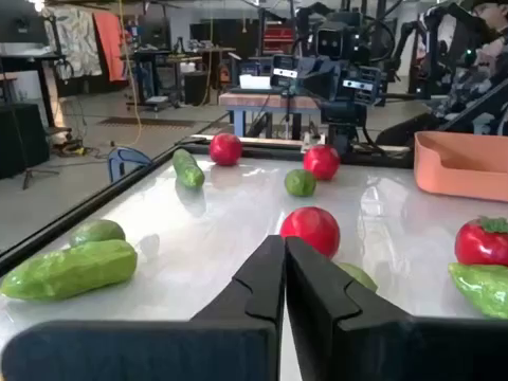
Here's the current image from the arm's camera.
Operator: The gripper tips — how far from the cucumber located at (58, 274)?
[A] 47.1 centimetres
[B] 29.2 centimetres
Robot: B
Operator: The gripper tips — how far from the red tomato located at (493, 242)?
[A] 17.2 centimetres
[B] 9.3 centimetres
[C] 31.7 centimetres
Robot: C
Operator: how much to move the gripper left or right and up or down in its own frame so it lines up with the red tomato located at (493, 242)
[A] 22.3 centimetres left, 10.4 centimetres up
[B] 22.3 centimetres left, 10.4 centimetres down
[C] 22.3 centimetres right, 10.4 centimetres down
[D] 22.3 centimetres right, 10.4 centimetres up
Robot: C
